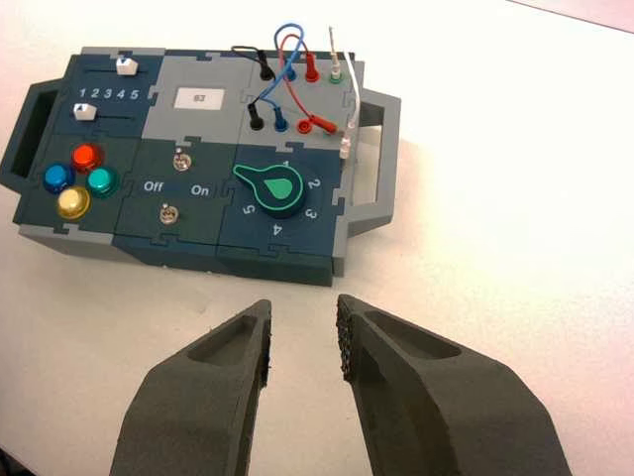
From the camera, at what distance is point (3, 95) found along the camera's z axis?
1.760 ft

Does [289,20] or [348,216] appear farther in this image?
[289,20]

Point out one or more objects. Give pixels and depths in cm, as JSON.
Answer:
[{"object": "top switch", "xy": [181, 160], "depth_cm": 38.9}]

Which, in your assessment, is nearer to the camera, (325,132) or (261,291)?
(325,132)

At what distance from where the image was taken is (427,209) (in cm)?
45.5

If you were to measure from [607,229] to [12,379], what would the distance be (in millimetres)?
633

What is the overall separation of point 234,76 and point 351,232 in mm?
196

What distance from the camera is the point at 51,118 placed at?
413mm

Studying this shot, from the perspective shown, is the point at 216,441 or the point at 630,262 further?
the point at 630,262

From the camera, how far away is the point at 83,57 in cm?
43.5

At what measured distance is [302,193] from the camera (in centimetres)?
35.4

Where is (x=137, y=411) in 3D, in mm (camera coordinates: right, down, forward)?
(-30, 29, 68)

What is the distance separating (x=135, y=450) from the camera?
0.066 meters

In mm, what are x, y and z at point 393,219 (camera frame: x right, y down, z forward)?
(79, -19, 453)

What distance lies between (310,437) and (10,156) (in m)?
0.410

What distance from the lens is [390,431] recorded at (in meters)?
0.106

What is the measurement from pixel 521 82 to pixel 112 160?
45.1 cm

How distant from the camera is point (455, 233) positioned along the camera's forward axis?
17.55 inches
